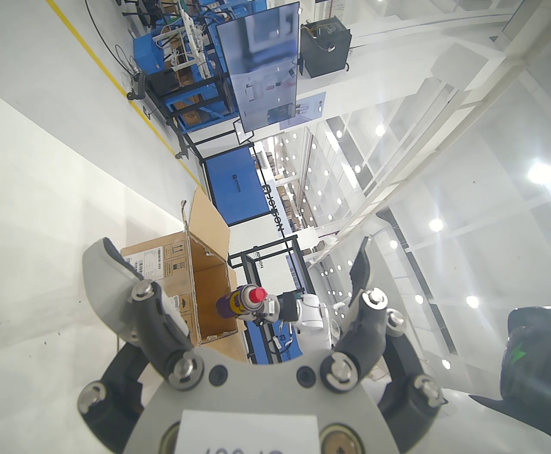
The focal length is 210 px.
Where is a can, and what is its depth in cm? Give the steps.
Pixel: (247, 298)
Endpoints: (236, 289), (246, 314)
Apparent size = √((246 - 236)² + (314 - 289)²) = 27 px
True size ≈ 6.5 cm
Distance = focal length · true size / apparent size = 210 · 6.5 / 27 = 50.6 cm
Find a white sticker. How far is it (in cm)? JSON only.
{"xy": [148, 262], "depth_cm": 43.5}
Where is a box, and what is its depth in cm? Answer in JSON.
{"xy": [188, 264], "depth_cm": 42.7}
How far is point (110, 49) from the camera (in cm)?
187.8
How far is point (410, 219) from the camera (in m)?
6.957
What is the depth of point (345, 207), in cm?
698.4
